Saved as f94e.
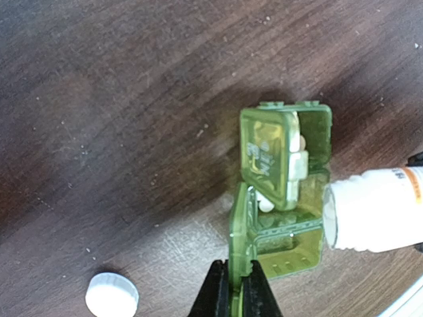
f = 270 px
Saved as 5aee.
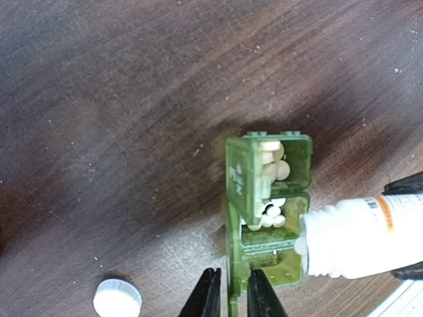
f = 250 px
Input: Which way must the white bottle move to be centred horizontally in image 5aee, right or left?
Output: Left
